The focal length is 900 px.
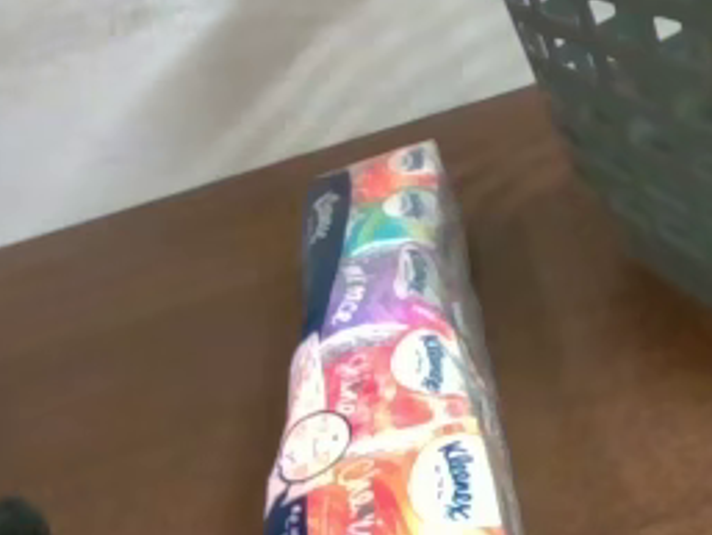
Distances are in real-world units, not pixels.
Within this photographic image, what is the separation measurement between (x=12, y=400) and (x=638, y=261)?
32.8 cm

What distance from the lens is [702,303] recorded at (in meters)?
0.367

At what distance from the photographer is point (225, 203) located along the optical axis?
0.625m

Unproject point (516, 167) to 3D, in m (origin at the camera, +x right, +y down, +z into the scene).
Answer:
(0.095, -0.059, 0.526)

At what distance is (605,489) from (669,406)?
44 millimetres

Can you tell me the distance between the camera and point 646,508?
29.8 cm

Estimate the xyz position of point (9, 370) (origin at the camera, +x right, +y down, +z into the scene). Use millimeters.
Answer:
(-183, 55, 541)

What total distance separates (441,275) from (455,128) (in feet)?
0.831

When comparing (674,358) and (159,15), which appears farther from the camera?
(159,15)

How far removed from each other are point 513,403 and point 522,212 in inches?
5.77

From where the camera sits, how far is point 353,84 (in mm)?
621

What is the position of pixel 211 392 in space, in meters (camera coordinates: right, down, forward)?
(-0.065, 0.058, 0.452)

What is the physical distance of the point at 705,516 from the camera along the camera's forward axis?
28.5cm

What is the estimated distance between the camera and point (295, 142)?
2.118ft

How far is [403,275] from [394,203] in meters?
0.058

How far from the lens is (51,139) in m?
0.648

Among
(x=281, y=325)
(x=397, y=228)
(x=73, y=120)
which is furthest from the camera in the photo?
(x=73, y=120)

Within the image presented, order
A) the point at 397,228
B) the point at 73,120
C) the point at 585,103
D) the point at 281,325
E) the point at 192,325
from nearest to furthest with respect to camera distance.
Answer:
the point at 585,103
the point at 397,228
the point at 281,325
the point at 192,325
the point at 73,120

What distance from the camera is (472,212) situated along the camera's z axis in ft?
1.646

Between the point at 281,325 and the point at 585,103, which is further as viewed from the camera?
the point at 281,325

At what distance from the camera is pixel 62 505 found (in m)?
0.424

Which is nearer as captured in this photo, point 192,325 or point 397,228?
point 397,228

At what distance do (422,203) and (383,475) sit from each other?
0.159 metres
